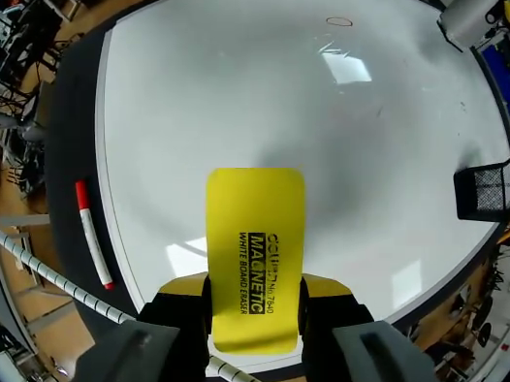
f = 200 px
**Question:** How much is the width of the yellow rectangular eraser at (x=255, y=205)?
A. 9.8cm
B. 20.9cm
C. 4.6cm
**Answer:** C

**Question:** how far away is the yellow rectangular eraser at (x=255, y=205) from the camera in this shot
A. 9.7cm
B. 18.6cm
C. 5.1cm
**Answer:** A

